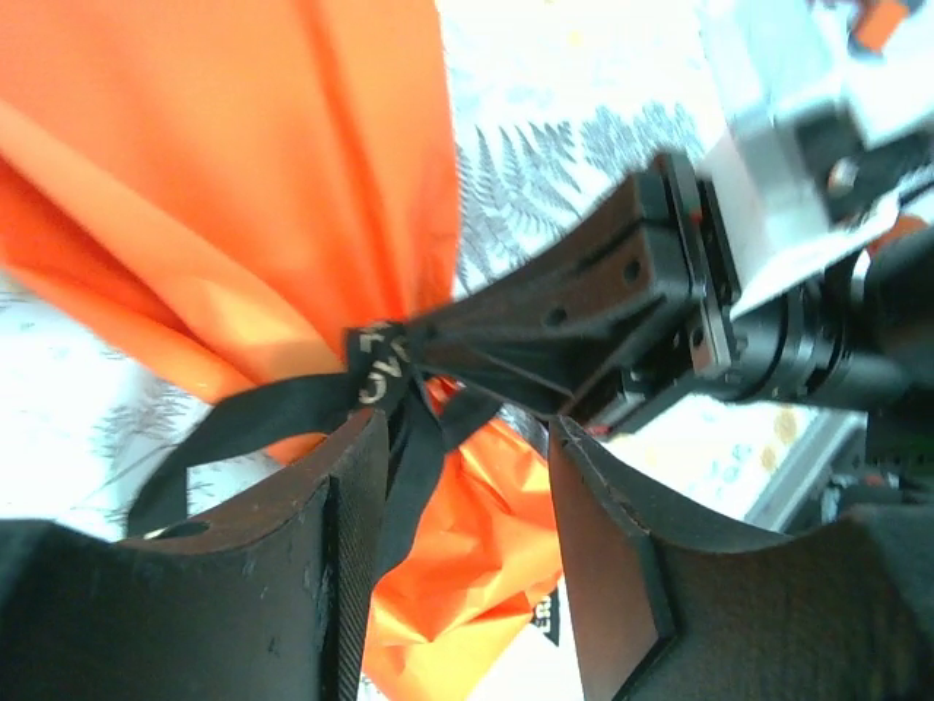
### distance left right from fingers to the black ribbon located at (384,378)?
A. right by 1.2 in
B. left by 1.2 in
B

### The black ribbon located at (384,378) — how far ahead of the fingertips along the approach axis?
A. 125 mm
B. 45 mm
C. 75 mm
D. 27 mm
B

